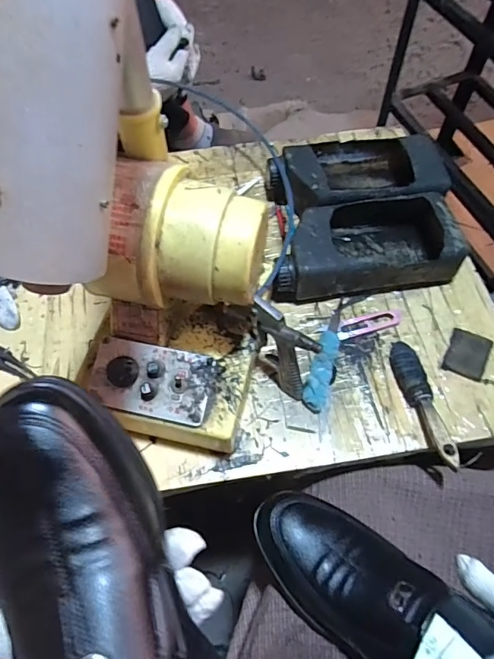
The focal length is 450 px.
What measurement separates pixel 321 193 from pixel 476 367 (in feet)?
0.905

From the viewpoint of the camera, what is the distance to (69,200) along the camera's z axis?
218 mm

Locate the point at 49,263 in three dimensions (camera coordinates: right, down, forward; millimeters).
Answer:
(-100, -33, 228)

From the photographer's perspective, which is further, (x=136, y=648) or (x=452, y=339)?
(x=452, y=339)

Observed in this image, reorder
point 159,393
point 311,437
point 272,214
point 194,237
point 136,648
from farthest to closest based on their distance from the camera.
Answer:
point 272,214 > point 311,437 > point 159,393 > point 194,237 > point 136,648

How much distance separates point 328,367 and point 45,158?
1.197 feet

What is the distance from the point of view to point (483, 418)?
0.474m

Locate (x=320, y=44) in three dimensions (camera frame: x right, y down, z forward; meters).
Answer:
(0.287, -1.115, 1.773)

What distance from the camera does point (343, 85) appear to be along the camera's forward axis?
1623mm

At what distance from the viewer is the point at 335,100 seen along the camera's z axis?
5.194ft

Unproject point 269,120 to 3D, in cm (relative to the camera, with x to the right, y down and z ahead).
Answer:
(7.7, -71.5, 155.2)

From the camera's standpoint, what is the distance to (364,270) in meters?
0.520

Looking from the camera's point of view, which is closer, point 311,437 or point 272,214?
point 311,437

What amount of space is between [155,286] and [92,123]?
168mm

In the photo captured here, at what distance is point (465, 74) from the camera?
1.032 meters

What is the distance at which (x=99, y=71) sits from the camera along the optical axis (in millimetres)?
205

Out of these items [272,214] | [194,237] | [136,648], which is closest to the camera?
[136,648]

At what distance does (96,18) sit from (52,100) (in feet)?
0.130

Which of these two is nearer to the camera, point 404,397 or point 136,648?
point 136,648

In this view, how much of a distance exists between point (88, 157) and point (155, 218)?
0.124 m

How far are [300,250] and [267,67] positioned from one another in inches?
58.05

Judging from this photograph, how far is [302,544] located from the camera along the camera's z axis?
389mm

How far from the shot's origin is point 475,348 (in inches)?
20.25
